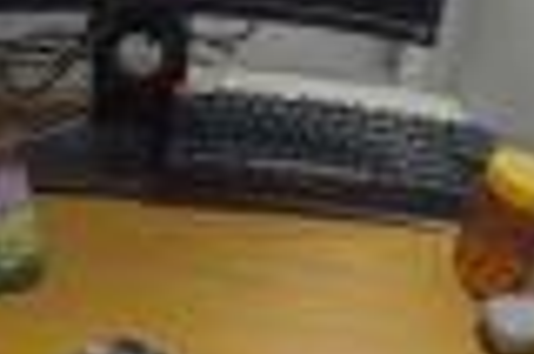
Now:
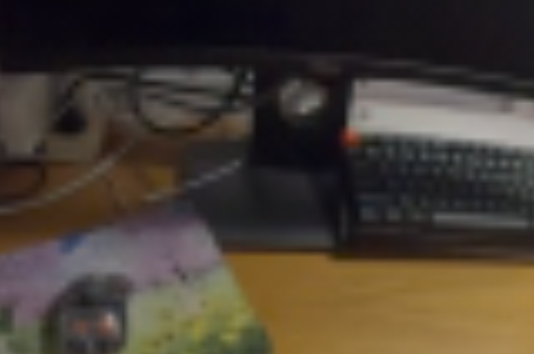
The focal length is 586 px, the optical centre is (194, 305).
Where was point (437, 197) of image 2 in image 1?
[262, 145]
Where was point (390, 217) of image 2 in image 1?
[199, 158]
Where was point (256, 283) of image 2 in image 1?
[54, 221]
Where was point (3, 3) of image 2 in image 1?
out of view
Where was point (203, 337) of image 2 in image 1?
out of view
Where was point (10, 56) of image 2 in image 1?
out of view
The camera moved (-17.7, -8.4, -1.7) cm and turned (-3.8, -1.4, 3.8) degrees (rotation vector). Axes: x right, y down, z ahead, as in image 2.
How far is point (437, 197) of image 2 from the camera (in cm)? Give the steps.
In image 1: (262, 145)
Lens distortion: too large to triangulate
Estimated depth ~ 54.5 cm
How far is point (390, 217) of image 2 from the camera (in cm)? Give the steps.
In image 1: (199, 158)
Lens distortion: too large to triangulate
Estimated depth ~ 53.0 cm
